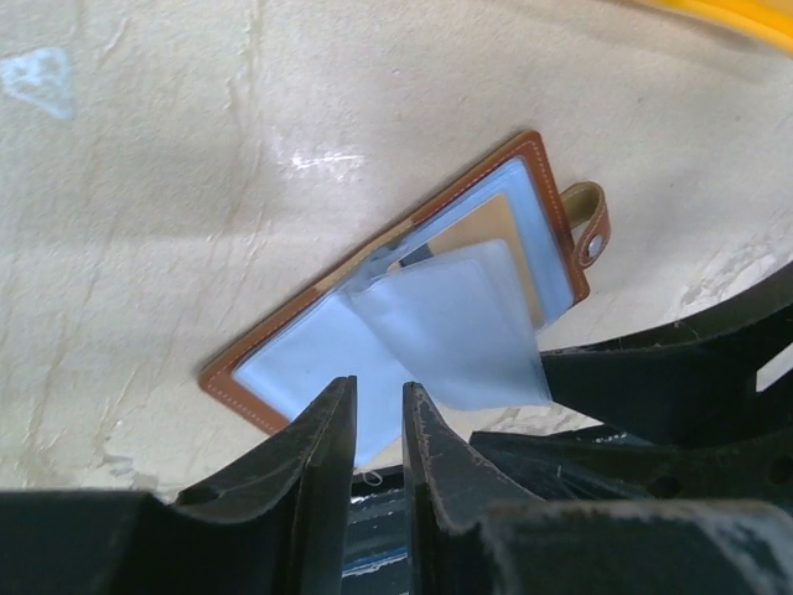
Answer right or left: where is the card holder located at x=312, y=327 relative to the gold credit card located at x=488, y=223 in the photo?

left

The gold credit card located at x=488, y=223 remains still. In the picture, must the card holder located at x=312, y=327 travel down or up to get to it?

up

